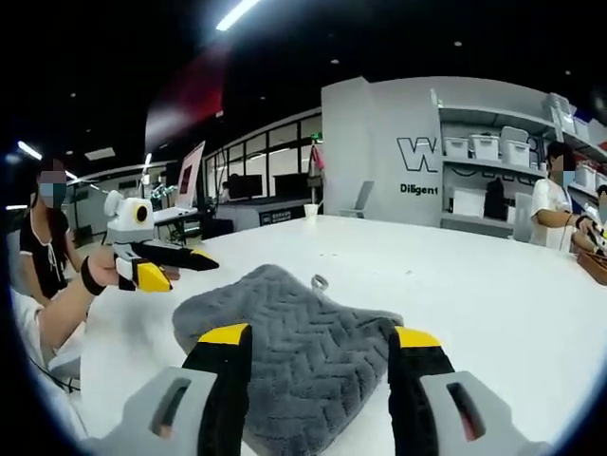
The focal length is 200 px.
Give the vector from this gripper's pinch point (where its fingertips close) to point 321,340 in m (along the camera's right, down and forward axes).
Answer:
(-0.006, 0.035, 0.033)

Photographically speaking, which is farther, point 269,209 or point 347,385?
point 269,209

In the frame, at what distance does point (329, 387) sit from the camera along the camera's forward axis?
0.355 feet

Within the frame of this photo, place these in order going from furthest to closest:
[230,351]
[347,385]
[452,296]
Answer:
[452,296] > [347,385] > [230,351]

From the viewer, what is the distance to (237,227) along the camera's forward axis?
2.549 meters

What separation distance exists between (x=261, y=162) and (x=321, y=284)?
193.06 inches

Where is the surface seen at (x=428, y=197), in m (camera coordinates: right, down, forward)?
(1.444, -0.512, 2.233)

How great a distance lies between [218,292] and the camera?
251 mm

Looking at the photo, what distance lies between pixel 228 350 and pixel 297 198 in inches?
119.19

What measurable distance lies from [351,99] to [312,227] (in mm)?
2414

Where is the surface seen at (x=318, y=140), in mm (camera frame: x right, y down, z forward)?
(65, -1827, 3471)

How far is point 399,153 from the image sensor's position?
2302 millimetres

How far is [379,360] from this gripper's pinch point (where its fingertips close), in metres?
0.059

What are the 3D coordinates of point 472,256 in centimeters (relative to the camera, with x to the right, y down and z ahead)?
(47.0, 5.8, 46.0)

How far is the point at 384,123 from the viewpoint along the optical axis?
2286 millimetres

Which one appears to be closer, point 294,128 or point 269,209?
point 269,209

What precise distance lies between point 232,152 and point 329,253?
5789 mm

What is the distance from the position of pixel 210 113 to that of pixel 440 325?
761mm

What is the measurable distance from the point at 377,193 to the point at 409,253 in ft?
7.494

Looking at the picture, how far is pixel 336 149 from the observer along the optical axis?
2.633 meters

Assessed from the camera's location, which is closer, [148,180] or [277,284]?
[277,284]

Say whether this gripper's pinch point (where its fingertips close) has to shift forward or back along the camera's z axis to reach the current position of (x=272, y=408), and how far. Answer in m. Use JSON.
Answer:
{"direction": "back", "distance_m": 0.036}

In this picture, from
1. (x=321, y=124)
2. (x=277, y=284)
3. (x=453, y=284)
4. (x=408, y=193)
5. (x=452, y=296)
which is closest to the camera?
(x=277, y=284)

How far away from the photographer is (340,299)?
0.319m

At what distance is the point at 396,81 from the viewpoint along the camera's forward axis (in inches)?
78.10

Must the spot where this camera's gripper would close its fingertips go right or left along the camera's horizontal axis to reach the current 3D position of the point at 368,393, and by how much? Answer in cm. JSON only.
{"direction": "right", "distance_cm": 2.8}

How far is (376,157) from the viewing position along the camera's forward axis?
98.43 inches
